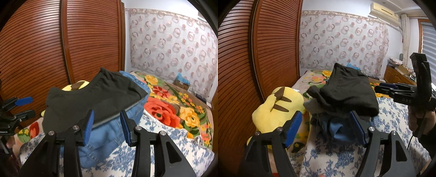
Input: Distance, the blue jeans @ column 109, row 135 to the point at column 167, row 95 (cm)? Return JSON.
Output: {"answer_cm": 92.7}
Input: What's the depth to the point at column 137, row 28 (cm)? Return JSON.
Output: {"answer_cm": 143.5}
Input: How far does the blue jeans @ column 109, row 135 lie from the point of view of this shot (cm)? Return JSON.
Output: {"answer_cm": 15.2}
